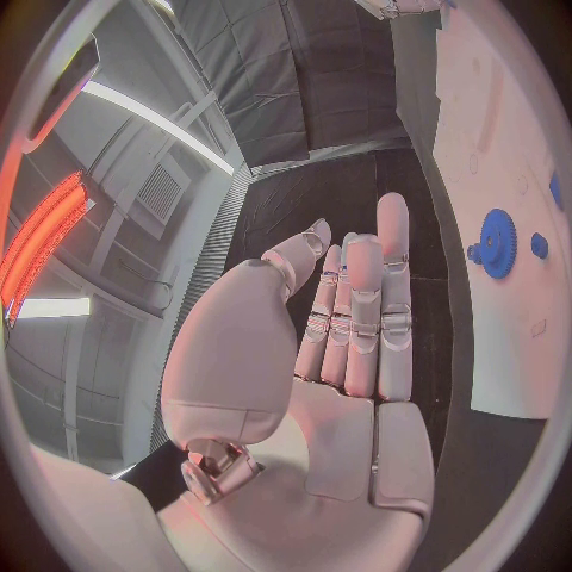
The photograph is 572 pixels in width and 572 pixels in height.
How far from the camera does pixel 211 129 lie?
1.972 m

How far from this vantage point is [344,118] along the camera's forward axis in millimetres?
947

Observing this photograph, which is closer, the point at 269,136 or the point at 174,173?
the point at 269,136

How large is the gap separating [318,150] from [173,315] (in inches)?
67.68

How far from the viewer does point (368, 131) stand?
97.6cm

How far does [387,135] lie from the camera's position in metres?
0.949

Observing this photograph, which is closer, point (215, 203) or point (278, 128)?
point (278, 128)

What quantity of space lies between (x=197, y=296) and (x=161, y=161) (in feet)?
4.694

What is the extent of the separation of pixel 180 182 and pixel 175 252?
0.748 m

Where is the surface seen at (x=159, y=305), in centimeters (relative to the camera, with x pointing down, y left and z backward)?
(14.4, 130.1, -131.8)

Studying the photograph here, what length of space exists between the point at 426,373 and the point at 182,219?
98.74 inches

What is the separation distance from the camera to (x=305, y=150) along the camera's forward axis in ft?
3.766

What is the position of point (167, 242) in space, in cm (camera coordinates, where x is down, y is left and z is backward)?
(-43.0, 143.8, -158.0)

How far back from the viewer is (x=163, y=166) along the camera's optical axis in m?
1.360

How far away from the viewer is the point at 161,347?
1.114 m

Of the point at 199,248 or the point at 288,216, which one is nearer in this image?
the point at 288,216

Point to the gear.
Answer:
(493, 252)

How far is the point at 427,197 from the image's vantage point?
705 millimetres
